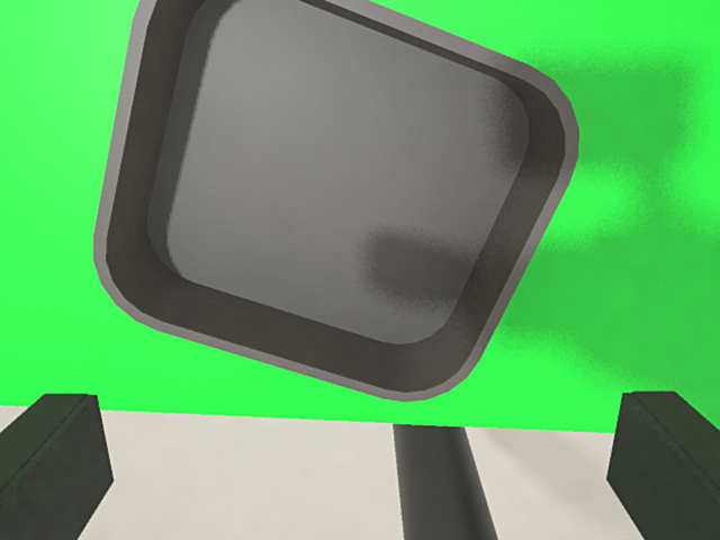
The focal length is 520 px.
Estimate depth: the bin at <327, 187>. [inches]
10.8 in.
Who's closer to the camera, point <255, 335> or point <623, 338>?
Point <255, 335>.
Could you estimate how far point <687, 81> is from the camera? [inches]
10.2 in.
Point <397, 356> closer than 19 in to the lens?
Yes.
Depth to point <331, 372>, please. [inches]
10.2 in.
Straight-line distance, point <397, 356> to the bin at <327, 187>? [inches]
4.1 in.
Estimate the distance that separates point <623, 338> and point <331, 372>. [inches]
7.1 in.
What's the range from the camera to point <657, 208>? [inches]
11.2 in.
